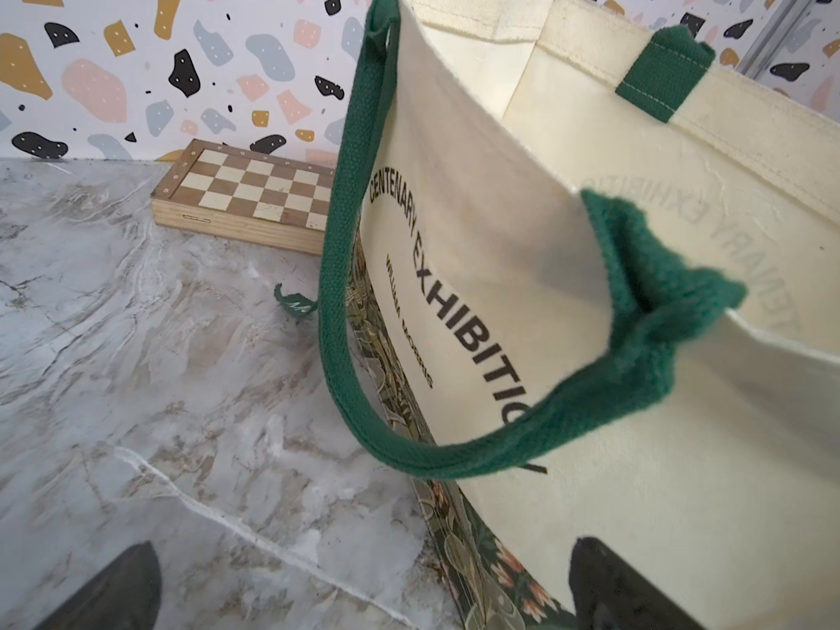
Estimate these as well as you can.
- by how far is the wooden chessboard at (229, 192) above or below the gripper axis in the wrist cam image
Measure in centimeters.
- Up 1.6 cm.
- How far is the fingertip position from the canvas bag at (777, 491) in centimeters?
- 9.5 cm.
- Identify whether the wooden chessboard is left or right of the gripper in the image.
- Left.
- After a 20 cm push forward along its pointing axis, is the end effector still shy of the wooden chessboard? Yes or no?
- Yes.
